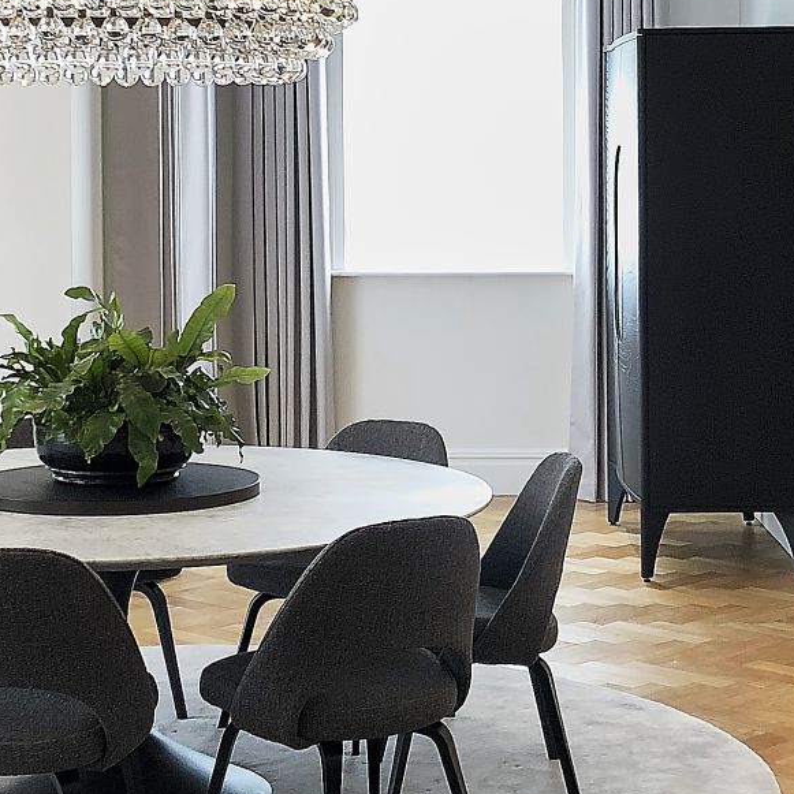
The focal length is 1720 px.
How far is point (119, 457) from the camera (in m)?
3.443
